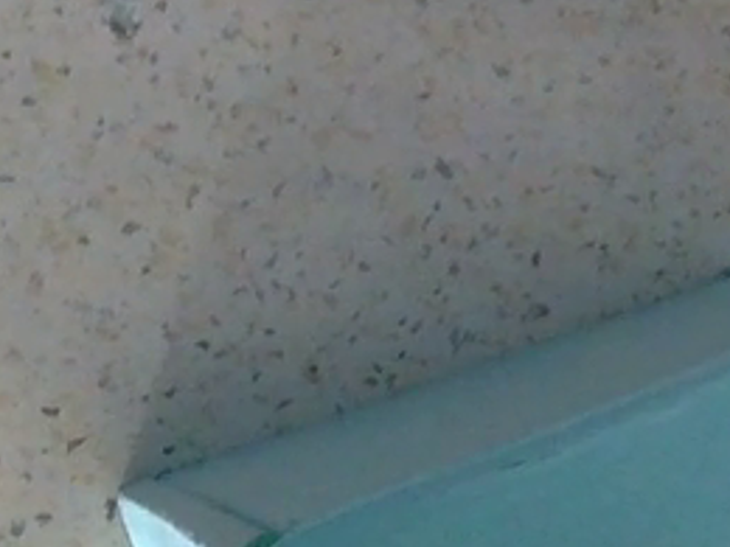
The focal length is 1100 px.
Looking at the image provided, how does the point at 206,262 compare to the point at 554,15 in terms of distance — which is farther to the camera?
the point at 554,15

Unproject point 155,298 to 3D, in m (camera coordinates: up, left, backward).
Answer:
(-0.005, 0.040, -0.214)

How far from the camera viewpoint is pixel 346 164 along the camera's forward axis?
8.99 inches

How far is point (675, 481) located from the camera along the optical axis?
13.3 centimetres

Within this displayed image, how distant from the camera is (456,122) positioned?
23.7cm

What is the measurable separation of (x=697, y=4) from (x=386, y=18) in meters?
0.081

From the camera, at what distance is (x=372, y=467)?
0.147 metres

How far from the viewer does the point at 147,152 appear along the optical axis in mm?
214

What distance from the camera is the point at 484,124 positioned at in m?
0.239

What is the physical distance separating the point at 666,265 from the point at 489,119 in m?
0.056

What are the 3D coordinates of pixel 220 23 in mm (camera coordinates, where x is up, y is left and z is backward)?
(50, 29, -220)

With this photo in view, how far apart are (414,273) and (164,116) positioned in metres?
0.061

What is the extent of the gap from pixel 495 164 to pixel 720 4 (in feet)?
0.244

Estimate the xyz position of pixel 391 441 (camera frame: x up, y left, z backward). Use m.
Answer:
(-0.025, -0.004, -0.164)

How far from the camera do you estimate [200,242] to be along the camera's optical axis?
0.714ft

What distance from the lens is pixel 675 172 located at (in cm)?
25.6

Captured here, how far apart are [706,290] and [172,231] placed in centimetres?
12.0

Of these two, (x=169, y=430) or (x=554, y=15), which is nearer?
(x=169, y=430)

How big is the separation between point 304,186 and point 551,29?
69 mm

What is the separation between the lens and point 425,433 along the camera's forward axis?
0.162 meters
